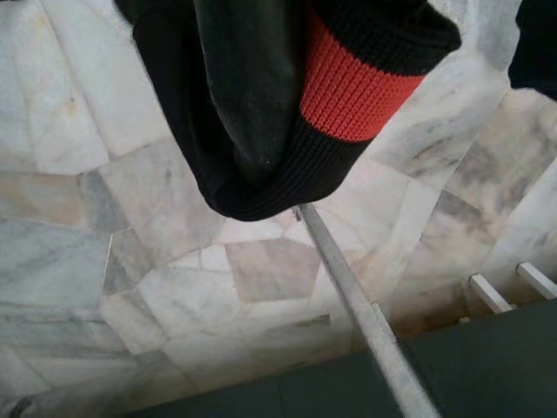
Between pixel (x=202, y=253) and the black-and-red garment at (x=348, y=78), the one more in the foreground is the black-and-red garment at (x=348, y=78).
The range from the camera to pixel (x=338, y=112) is 0.06 m.
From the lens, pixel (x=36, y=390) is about 1.10 m away.
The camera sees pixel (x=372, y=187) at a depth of 0.92 m.
